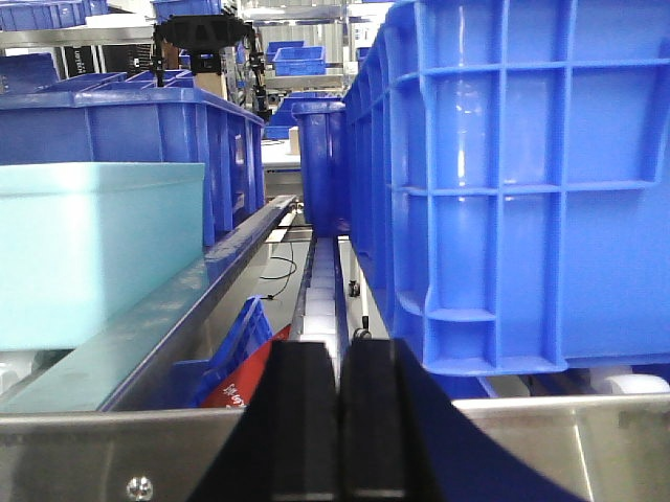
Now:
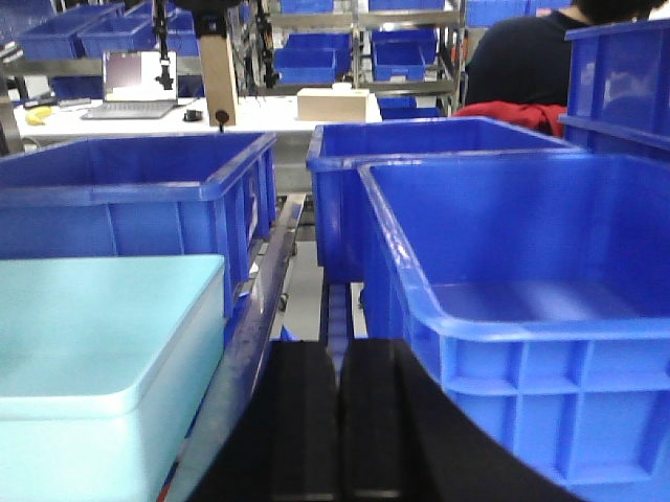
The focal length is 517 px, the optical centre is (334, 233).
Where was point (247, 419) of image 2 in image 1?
on the gripper
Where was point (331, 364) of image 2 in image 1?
on the gripper
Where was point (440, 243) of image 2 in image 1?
hidden
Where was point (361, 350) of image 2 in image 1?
on the gripper
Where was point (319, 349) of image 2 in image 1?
on the gripper
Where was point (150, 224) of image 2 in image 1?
[130, 132]
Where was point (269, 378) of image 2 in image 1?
on the gripper
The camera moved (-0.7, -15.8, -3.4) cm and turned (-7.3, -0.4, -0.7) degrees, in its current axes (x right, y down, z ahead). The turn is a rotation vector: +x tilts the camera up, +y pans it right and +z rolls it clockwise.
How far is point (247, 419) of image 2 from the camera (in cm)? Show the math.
Match in image 1: it moves with the camera, so can't triangulate
Depth ≈ 9.0 cm
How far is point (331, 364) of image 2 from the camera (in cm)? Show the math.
Match in image 1: it moves with the camera, so can't triangulate
Depth ≈ 10.5 cm
